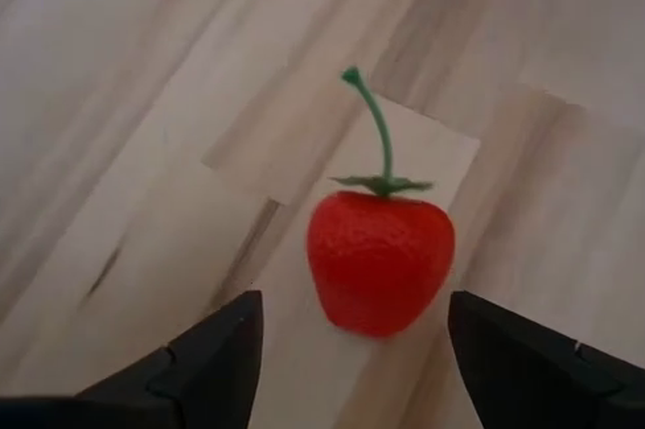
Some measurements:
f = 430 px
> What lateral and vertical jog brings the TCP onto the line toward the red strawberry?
0.5 cm right and 2.0 cm up in the tool frame.
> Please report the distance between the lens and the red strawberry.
Its depth is about 10.6 cm.
